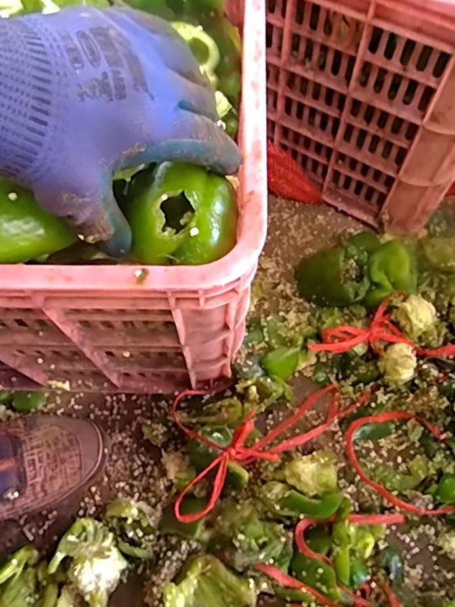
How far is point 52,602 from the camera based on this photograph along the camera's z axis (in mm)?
422

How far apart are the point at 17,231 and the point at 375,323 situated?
37.3 cm

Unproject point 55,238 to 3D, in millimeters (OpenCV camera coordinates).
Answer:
(-105, -39, 277)

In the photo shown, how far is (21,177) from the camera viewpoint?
0.215 m

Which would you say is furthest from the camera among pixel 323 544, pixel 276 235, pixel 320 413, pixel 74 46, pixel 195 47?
pixel 276 235

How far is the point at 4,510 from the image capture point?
16.96 inches

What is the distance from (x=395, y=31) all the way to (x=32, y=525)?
0.587 m

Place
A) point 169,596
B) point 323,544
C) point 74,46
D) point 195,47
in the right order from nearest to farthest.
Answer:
point 74,46
point 195,47
point 169,596
point 323,544

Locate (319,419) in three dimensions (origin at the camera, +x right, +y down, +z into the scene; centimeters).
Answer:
(10.2, 12.9, 50.6)

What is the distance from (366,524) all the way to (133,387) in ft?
0.912

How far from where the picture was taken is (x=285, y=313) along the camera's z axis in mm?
548

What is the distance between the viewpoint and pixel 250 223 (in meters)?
0.269

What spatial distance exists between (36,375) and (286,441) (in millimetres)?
274

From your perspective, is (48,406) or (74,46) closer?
(74,46)

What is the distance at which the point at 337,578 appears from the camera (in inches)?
16.15

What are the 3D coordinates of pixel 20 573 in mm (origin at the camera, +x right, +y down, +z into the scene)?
(-194, 253, 426)

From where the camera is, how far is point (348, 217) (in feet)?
2.053

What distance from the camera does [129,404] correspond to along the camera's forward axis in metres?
0.516

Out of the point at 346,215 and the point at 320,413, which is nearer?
the point at 320,413

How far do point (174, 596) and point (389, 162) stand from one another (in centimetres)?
49.2

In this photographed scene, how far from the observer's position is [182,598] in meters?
0.396

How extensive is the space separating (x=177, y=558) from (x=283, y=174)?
18.60 inches

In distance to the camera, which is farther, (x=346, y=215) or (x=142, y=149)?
(x=346, y=215)
